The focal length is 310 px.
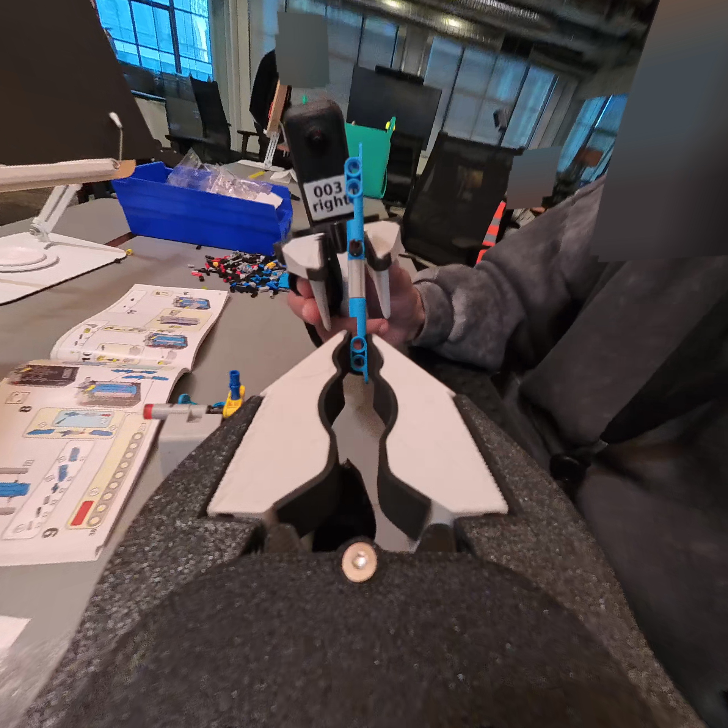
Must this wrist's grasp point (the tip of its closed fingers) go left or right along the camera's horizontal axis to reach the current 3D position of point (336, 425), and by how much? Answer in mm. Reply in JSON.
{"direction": "left", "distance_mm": 28}

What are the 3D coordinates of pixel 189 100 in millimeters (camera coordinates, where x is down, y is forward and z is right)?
(-4230, 4899, -2801)

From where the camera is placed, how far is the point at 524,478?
0.230ft

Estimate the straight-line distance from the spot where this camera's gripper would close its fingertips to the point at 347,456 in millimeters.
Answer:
165

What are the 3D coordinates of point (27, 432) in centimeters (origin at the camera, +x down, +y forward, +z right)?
(5.2, 23.3, -25.6)

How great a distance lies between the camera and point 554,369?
0.344 metres

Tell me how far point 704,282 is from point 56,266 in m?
0.737

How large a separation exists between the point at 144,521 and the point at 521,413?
16.87 inches

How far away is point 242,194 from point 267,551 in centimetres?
73.2

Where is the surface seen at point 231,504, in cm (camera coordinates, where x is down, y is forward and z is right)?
(3.0, 6.4, -2.8)

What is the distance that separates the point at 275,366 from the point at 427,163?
1.566 meters

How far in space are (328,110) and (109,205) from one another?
748mm

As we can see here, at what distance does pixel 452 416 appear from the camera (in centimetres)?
8.7

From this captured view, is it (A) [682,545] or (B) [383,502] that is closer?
(B) [383,502]

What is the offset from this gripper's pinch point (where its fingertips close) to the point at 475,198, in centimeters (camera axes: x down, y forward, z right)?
(-73.6, 122.8, 50.5)

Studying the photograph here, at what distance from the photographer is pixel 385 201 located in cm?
353.1

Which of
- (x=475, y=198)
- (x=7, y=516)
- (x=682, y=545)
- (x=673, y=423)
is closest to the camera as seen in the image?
(x=7, y=516)

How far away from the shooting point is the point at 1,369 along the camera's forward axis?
285mm

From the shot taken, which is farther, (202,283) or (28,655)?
(202,283)

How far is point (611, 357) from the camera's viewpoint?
0.288 meters

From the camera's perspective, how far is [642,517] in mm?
246

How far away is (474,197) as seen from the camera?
54.37 inches

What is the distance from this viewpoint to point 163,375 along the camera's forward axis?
0.948 feet

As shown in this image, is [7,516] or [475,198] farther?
[475,198]

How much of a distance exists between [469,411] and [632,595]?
0.276m

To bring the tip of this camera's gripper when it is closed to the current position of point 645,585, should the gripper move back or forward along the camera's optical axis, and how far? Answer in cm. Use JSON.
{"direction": "forward", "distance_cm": 7.4}

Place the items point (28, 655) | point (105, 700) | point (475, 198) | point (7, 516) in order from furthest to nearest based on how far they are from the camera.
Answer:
point (475, 198) > point (7, 516) > point (28, 655) > point (105, 700)
